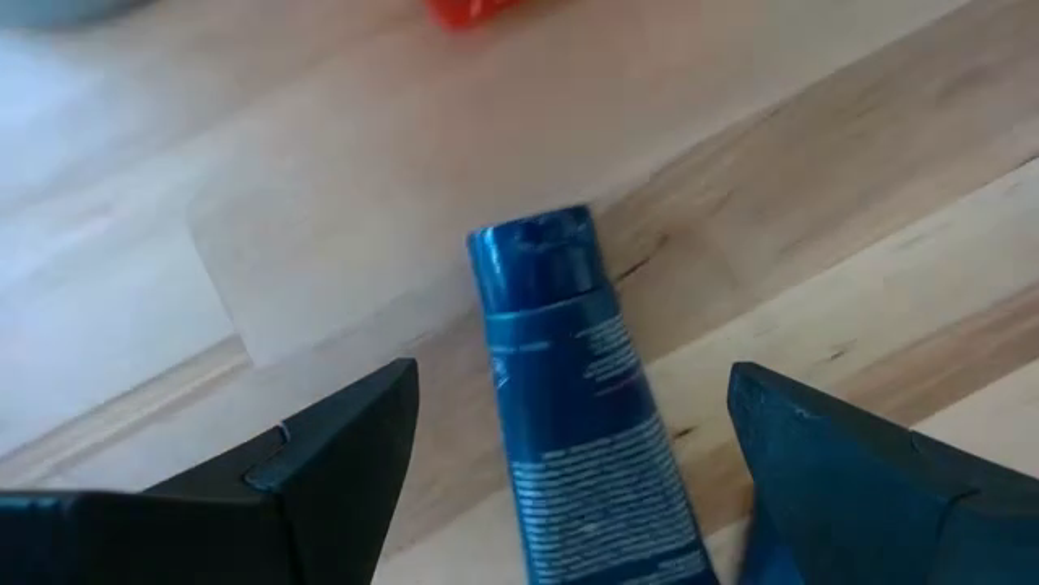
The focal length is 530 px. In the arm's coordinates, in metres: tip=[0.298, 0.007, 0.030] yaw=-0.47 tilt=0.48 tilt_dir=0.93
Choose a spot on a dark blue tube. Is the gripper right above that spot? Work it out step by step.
Dark blue tube: pixel (572, 405)
Where the gripper would land: (569, 389)
Error right in the picture ≈ 0.001 m
Error up in the picture ≈ -0.004 m
Picture right, in the arm's axes = (cos(yaw), sin(yaw)) = (cos(-0.47), sin(-0.47)) = (0.892, -0.453)
Picture up, in the arm's axes = (-sin(yaw), cos(yaw)) = (0.453, 0.892)
Move = error right × picture right + error up × picture up = 0.001 × (0.892, -0.453) + (-0.004) × (0.453, 0.892) = (-0.001, -0.004) m
New position = tip + move = (0.298, 0.007) + (-0.001, -0.004) = (0.297, 0.003) m
Distance to move = √((-0.001)² + (-0.004)²) = 0.004 m
Lined up (within 0.02 m)? 0.004 < 0.02, so yes
